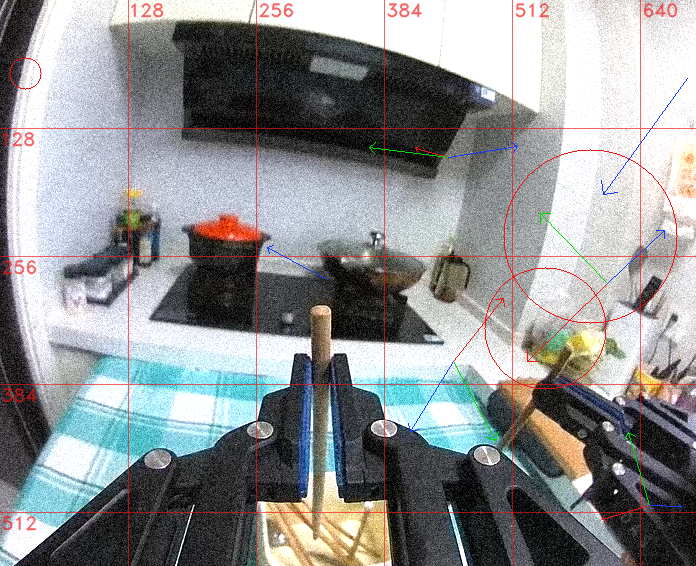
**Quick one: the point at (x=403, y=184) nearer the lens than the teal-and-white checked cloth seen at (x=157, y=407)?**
No.

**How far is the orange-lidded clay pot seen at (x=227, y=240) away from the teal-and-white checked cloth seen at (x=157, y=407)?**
Approximately 430 millimetres.

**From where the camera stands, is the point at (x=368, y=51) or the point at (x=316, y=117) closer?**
The point at (x=368, y=51).

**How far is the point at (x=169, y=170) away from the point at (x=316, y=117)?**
Approximately 525 millimetres.

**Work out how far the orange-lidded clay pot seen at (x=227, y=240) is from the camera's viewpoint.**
Approximately 765 millimetres.

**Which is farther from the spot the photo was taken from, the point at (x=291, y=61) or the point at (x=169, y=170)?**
The point at (x=169, y=170).

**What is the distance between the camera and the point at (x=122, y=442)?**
Approximately 384 millimetres.

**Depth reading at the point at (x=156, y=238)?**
Approximately 967 millimetres.

